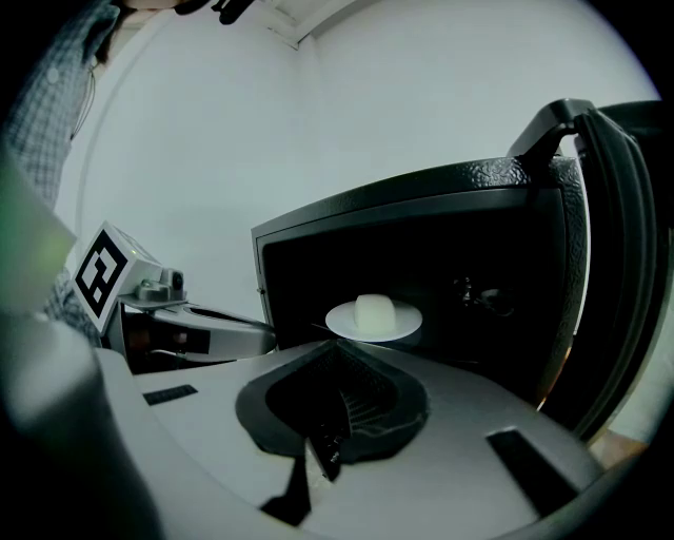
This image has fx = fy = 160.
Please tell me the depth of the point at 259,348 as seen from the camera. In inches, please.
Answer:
5.1 inches
